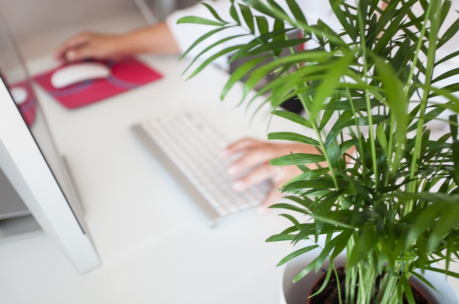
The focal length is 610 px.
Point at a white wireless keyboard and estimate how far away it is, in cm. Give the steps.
Pixel: (198, 162)
Endpoints: (154, 118), (247, 208)
Apparent size = √((247 - 154)² + (208 - 118)²) = 129 px
Actual size ≈ 20.2 cm
Depth = focal length · actual size / apparent size = 610 · 20.2 / 129 = 95.5 cm
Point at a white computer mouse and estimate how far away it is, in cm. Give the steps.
Pixel: (78, 73)
Endpoints: (51, 79), (109, 68)
Apparent size = √((109 - 51)² + (79 - 68)²) = 59 px
Actual size ≈ 11.1 cm
Depth = focal length · actual size / apparent size = 610 · 11.1 / 59 = 114.8 cm
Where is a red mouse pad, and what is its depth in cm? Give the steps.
Pixel: (101, 87)
Endpoints: (49, 93), (157, 71)
Apparent size = √((157 - 49)² + (93 - 71)²) = 110 px
Actual size ≈ 20.6 cm
Depth = focal length · actual size / apparent size = 610 · 20.6 / 110 = 114.2 cm
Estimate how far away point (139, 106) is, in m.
1.094
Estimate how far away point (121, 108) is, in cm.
108.6
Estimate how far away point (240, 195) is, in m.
0.891
